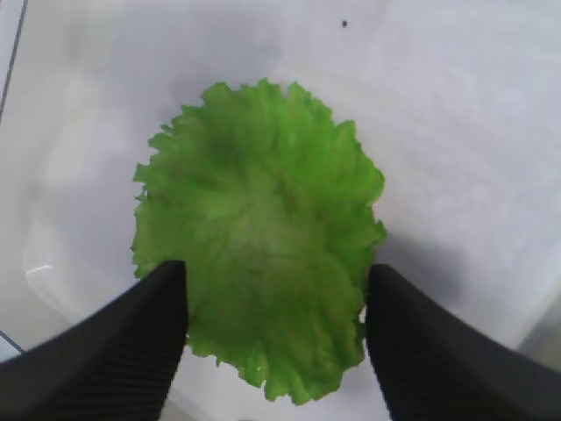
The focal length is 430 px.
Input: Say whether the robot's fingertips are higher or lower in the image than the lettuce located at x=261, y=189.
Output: Lower
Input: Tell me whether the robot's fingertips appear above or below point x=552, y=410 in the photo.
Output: Above
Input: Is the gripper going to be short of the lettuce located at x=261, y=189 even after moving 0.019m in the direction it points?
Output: Yes
